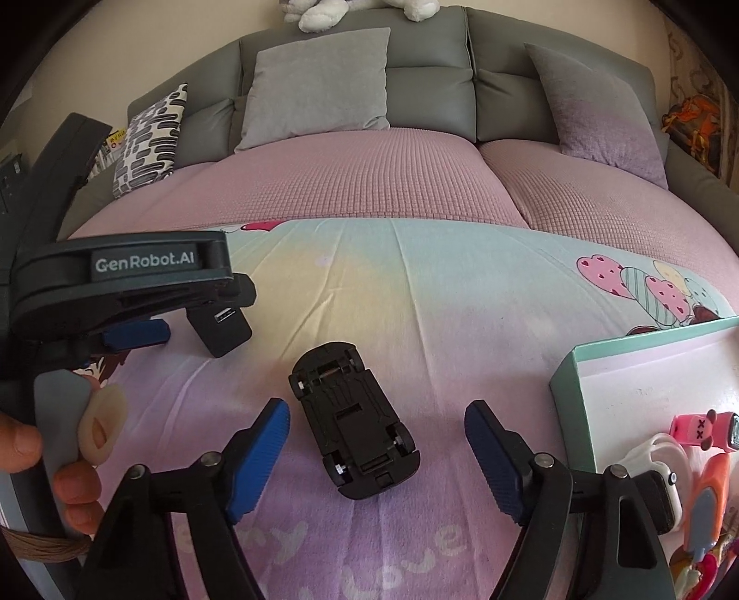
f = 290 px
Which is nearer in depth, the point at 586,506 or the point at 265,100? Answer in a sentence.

The point at 586,506 sits closer.

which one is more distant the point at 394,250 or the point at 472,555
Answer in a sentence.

The more distant is the point at 394,250.

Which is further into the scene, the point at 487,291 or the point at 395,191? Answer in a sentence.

The point at 395,191 lies farther out.

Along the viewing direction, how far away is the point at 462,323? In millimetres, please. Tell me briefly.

About 161 millimetres.

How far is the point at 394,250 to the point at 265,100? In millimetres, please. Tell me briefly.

Estimated: 674 millimetres.

